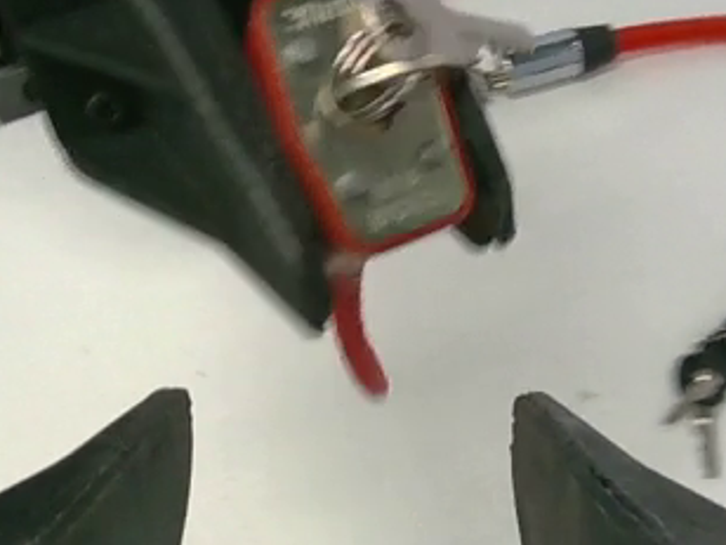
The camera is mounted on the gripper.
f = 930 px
> what depth is pixel (708, 314) at
0.403m
> What's the range from the camera to pixel (668, 317)?
0.403m
> How distant is pixel (708, 112) from pixel (668, 317)?
0.124m
